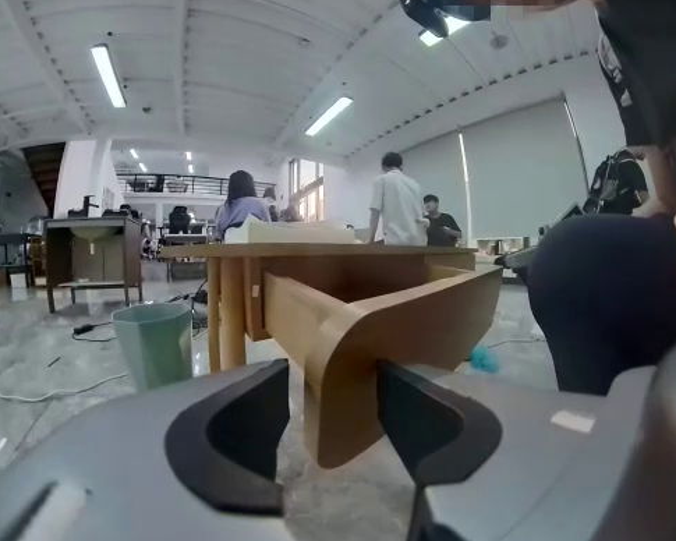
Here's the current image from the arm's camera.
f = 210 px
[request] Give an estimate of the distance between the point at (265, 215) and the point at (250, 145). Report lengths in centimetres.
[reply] 339.5 cm
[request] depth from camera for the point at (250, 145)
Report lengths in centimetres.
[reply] 376.1 cm
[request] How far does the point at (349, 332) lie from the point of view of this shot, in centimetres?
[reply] 10.3 cm
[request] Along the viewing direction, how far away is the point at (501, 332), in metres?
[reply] 1.047 m
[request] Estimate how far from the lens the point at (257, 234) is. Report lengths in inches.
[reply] 13.5 in
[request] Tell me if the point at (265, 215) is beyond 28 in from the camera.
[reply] yes
